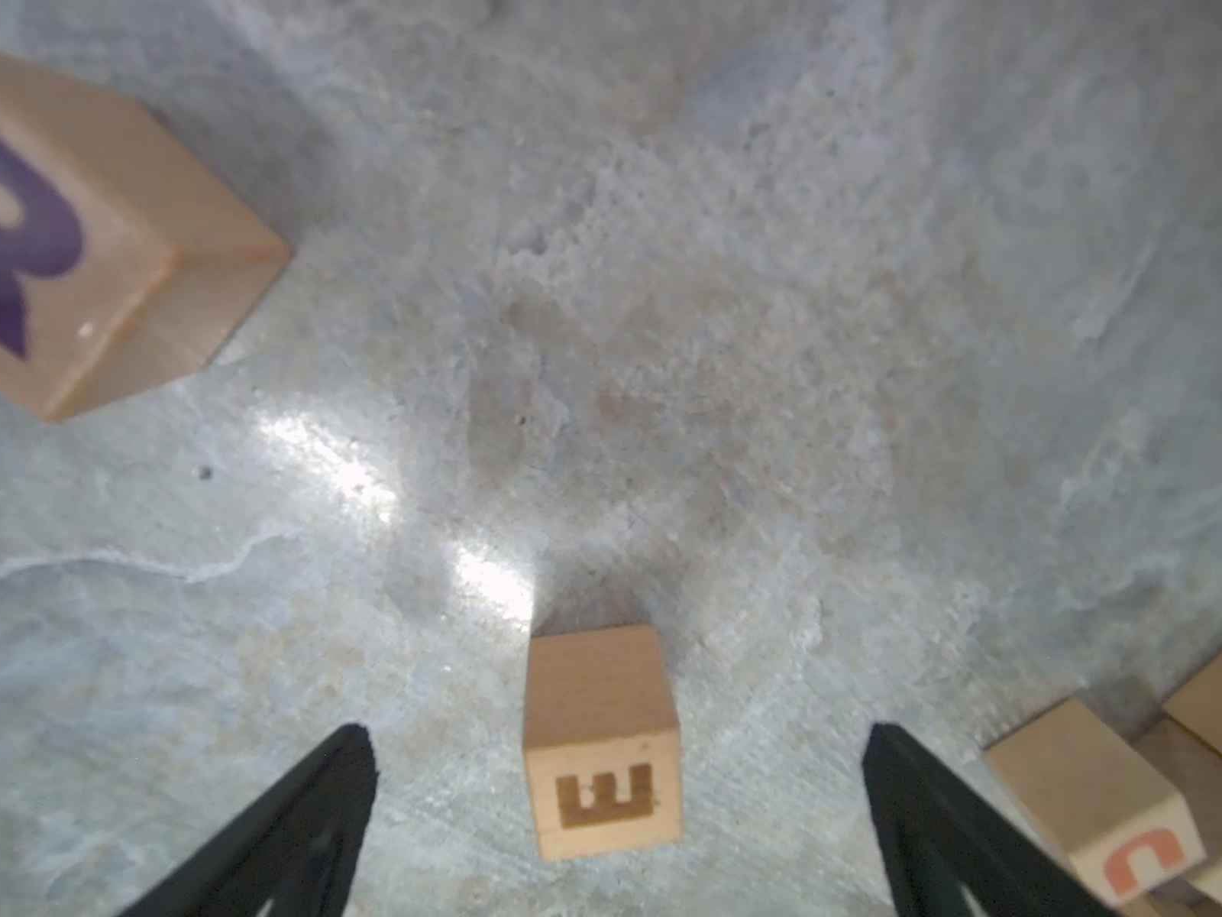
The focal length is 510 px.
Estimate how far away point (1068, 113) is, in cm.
9.5
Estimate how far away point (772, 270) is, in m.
0.098
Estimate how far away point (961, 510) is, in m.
0.122
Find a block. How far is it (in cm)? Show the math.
Location: (602, 727)
Edges: (524, 752), (679, 731)
Apparent size = √((679 − 524)² + (752 − 731)²) = 156 px
True size ≈ 2.9 cm
Distance = focal length × true size ÷ apparent size = 510 × 2.9 ÷ 156 = 9.5 cm
